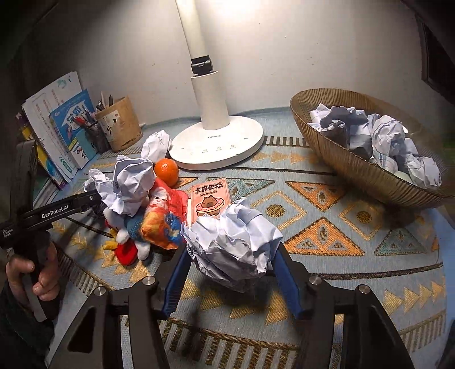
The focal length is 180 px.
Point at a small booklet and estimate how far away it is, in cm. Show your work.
Location: (210, 197)
Edge pixels: (191, 204), (229, 195)
Size in the image = √((229 − 191)² + (204 − 195)²) = 39 px
Real size ≈ 4.0 cm
Depth = focal length × real size / size in the image = 180 × 4.0 / 39 = 18.5 cm
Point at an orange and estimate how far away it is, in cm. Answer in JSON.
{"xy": [166, 169], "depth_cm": 20.9}
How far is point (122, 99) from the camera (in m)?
0.302
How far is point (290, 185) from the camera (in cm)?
19.5
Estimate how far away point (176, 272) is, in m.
0.082
